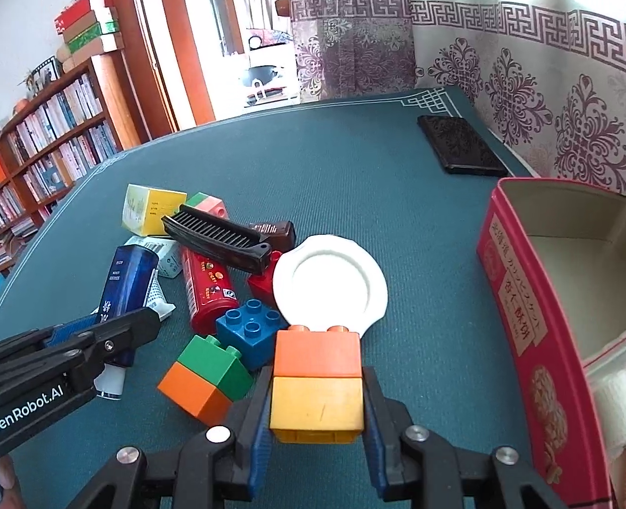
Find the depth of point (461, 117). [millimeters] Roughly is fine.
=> approximately 393 millimeters
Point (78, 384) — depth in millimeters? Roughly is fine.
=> approximately 75 millimeters
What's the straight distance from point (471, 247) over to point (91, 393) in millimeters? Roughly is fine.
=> approximately 253 millimeters
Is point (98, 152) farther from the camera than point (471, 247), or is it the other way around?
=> point (98, 152)
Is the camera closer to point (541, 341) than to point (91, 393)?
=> no
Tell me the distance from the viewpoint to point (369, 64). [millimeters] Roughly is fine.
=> approximately 475 millimeters
